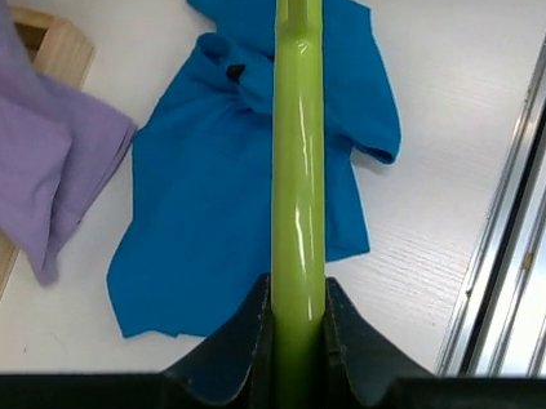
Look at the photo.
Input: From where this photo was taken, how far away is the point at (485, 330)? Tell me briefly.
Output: The point at (485, 330) appears at a camera distance of 40.4 centimeters.
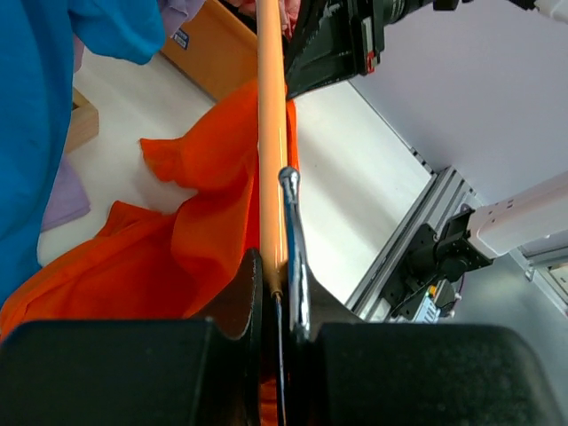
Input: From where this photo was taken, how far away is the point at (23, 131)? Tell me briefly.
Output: The point at (23, 131) appears at a camera distance of 26.1 centimeters.
